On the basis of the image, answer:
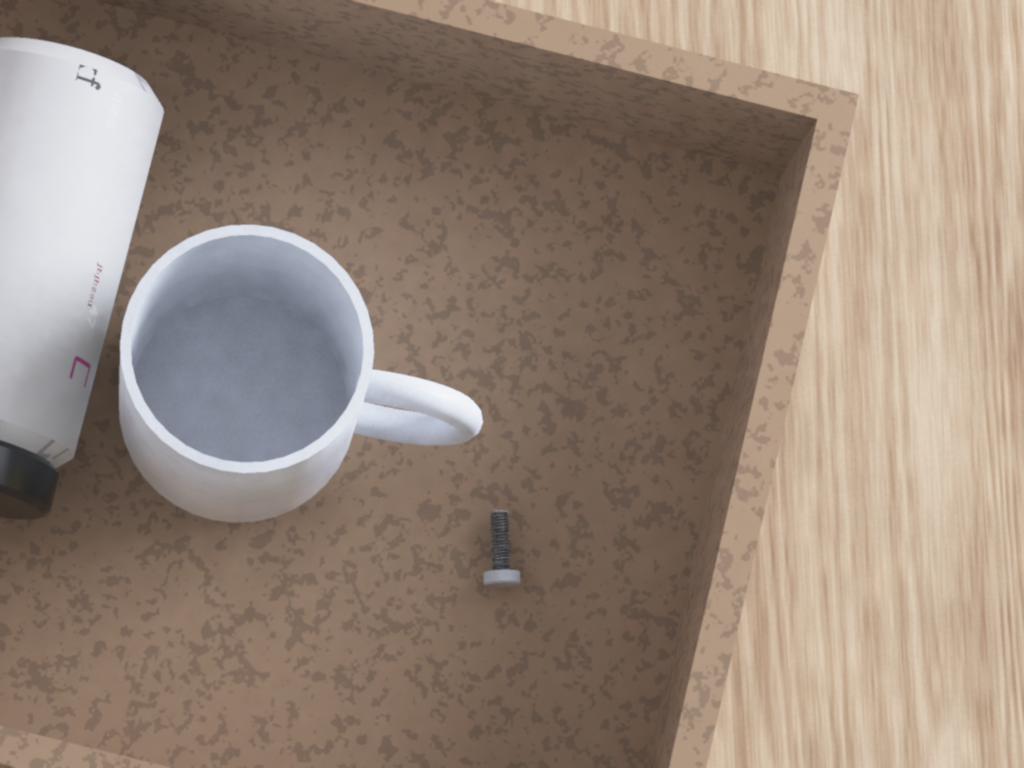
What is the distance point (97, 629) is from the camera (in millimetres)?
1362

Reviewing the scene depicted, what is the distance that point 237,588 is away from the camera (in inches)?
53.89

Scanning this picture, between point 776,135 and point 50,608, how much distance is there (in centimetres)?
26.8

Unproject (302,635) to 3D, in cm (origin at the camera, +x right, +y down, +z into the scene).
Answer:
(-6.5, 7.8, 136.8)

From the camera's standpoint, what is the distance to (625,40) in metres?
1.34

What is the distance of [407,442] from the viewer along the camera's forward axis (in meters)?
1.36

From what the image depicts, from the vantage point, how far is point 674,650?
1.37m

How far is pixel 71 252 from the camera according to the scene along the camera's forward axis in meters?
1.32

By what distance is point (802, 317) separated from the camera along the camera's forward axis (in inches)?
52.28

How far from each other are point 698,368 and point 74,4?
0.752 feet

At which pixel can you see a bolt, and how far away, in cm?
(500, 553), 137.0 cm

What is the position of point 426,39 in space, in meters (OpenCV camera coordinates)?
(-0.026, -0.106, 1.356)

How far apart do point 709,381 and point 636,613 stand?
0.256 feet

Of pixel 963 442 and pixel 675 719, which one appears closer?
pixel 675 719

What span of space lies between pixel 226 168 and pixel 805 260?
0.19 metres

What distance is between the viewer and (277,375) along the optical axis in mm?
1379
